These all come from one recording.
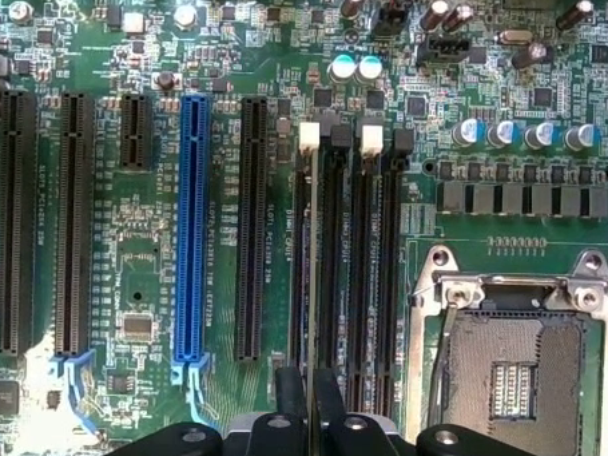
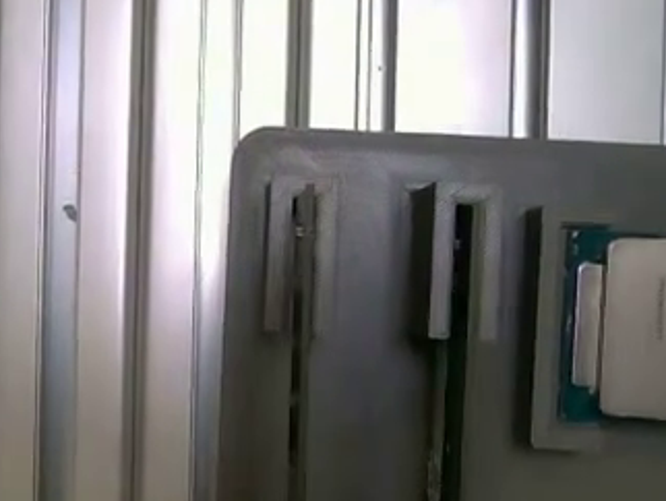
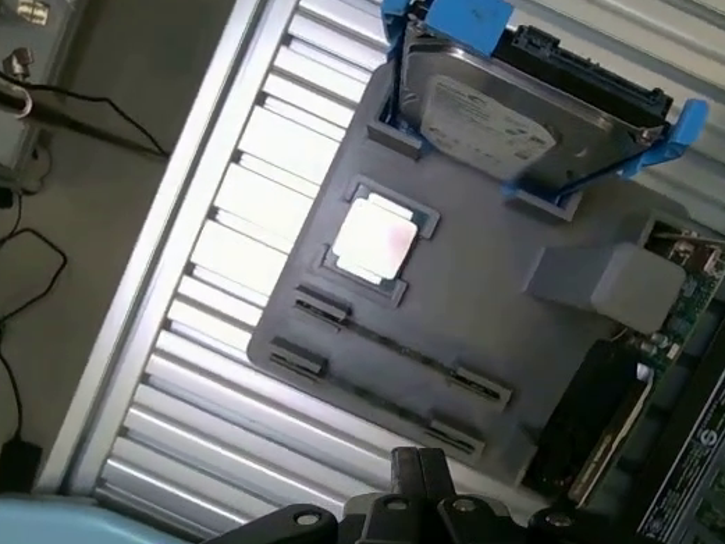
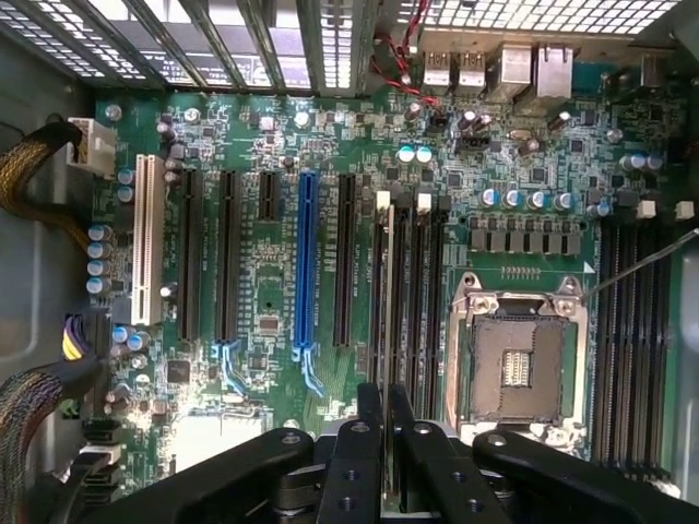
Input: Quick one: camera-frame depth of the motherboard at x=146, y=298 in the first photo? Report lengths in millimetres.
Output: About 184 mm.
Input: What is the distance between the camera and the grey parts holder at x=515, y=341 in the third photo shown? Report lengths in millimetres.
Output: About 342 mm.
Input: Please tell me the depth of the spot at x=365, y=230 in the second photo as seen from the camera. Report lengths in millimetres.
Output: About 203 mm.
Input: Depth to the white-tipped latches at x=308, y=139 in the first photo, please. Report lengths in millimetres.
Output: About 169 mm.
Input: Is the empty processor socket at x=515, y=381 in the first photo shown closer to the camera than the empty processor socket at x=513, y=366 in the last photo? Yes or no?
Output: Yes.
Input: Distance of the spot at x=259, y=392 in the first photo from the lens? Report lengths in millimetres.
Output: About 187 mm.
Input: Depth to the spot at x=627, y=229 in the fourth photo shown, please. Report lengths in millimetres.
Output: About 228 mm.
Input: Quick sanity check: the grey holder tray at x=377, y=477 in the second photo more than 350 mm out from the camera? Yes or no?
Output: No.
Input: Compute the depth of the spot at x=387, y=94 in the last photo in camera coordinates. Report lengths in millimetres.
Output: About 230 mm.
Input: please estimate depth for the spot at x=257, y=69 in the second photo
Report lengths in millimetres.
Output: About 213 mm.
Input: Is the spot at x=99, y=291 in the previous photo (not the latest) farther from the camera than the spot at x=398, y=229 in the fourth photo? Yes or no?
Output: Yes.
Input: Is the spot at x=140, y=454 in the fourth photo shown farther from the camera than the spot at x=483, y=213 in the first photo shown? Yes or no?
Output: Yes.
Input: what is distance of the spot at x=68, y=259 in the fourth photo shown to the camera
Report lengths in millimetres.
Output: About 219 mm.
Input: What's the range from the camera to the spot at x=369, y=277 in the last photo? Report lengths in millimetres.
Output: About 231 mm.
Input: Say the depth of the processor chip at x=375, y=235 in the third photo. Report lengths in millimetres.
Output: About 333 mm.
